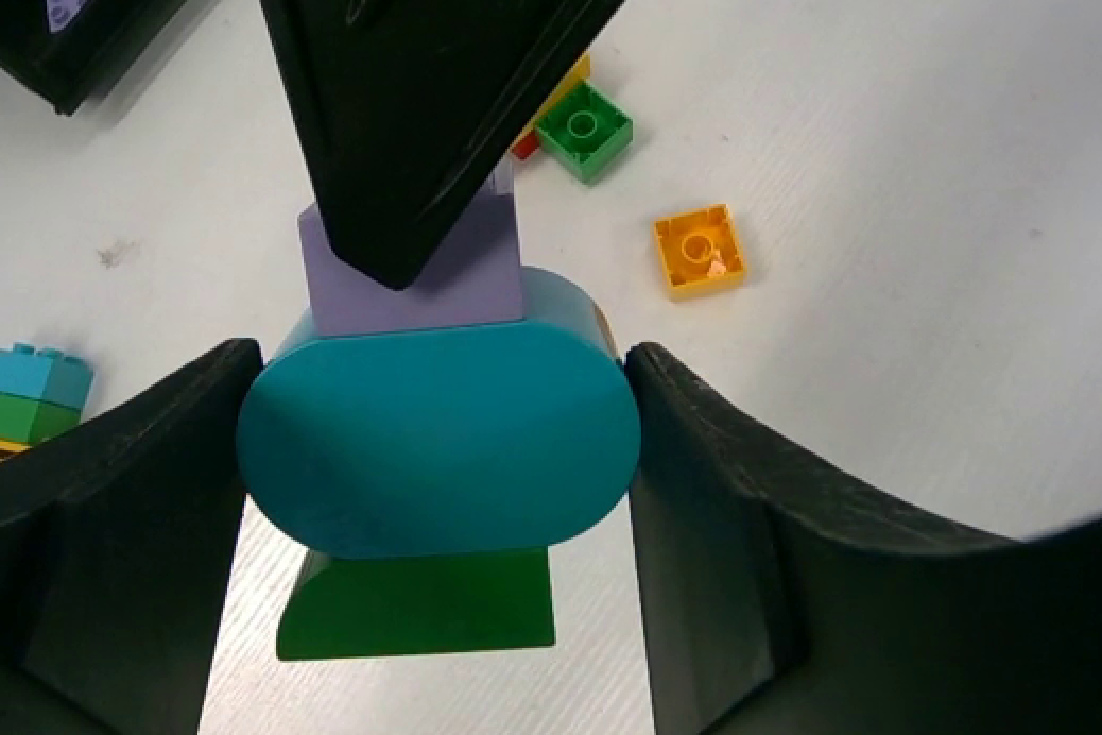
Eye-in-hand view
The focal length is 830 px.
3D distance between the lilac lego seen at column 468, row 285 and the teal rounded lego seen at column 468, row 436	2.3 cm
the teal rounded lego seen at column 468, row 436 maximum length	5.9 cm
the green brick seen at column 582, row 128 or the lilac lego seen at column 468, row 285 in front	the lilac lego
